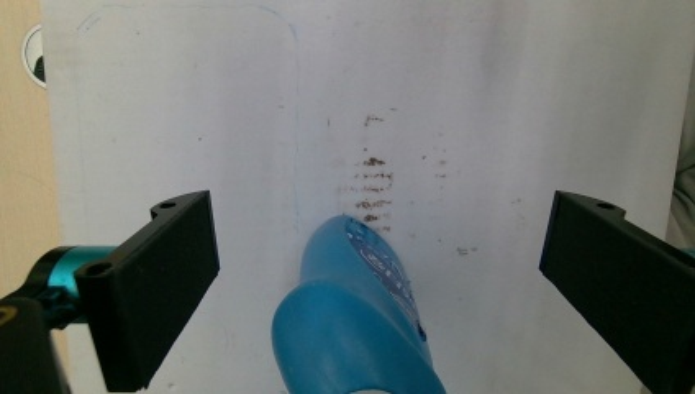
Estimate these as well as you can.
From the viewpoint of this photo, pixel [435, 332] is 301 millimetres away.
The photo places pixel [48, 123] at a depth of 304 millimetres.
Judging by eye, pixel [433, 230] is 289 millimetres from the camera.
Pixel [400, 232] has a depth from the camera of 290 millimetres.
